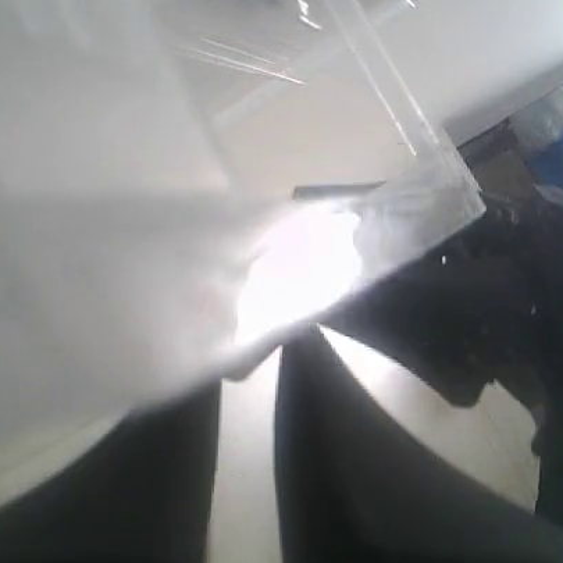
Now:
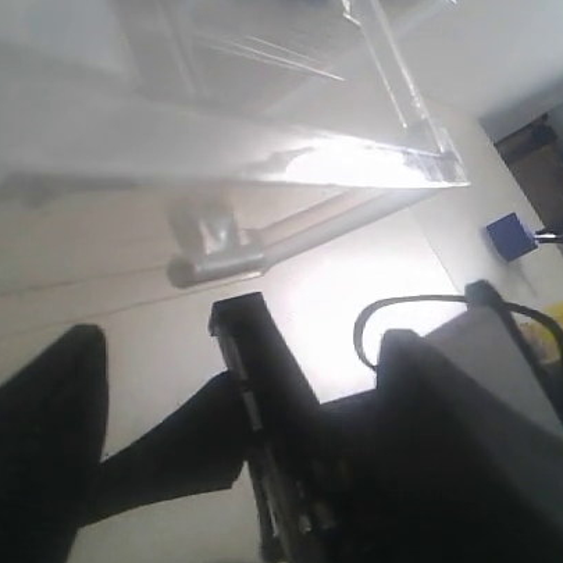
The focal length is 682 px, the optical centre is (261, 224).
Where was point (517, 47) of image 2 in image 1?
[480, 53]
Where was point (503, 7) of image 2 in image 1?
[466, 13]
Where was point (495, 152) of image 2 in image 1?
[459, 156]
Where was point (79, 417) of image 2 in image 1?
on the gripper
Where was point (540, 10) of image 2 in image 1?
[501, 16]
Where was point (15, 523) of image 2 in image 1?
on the gripper
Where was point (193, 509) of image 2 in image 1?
hidden
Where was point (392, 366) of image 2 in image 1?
on the gripper
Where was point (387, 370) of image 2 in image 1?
on the gripper
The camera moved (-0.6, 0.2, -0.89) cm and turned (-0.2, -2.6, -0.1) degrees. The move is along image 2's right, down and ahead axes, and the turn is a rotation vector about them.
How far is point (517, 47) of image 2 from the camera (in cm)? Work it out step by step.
In image 1: (480, 53)
Lens distortion: small
Corrected for the turn = (480, 53) rotated by (0.2, 2.6, 0.1) degrees = (515, 48)
Parallax in x = 515 − 517 = -2 px, too small to triangulate
Depth ≈ 155.2 cm
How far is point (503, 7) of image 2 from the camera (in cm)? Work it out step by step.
In image 1: (466, 13)
Lens distortion: small
Corrected for the turn = (466, 13) rotated by (0.2, 2.6, 0.1) degrees = (501, 8)
Parallax in x = 501 − 503 = -2 px, too small to triangulate
Depth ≈ 127.3 cm
